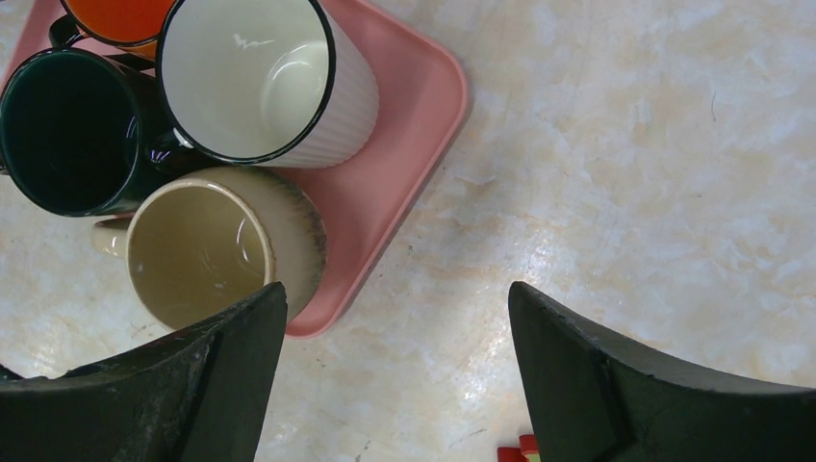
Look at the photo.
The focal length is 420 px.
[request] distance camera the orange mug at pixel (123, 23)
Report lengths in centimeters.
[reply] About 21.1 cm from the camera.
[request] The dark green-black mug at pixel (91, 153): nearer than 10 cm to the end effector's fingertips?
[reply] no
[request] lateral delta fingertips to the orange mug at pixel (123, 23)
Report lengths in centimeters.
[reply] Looks like 14.2 cm left.
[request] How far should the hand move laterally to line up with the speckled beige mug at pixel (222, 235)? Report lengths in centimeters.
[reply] It comes to 11.0 cm left.
